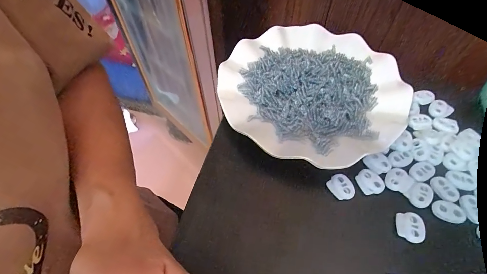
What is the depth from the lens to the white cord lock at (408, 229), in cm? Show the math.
Edge pixels: (411, 212), (411, 243)
Real size across the view ≈ 2.3 cm
Size in pixels = 243 − 212 = 31 px
Focal length ≈ 250 px
Depth = focal length × real size / size in pixels = 250 × 2.3 / 31 = 18.5 cm
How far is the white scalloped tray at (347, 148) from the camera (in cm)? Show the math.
Edge pixels: (216, 95), (413, 95)
Real size across the view ≈ 20.0 cm
Size in pixels = 413 − 216 = 197 px
Depth = focal length × real size / size in pixels = 250 × 20.0 / 197 = 25.4 cm
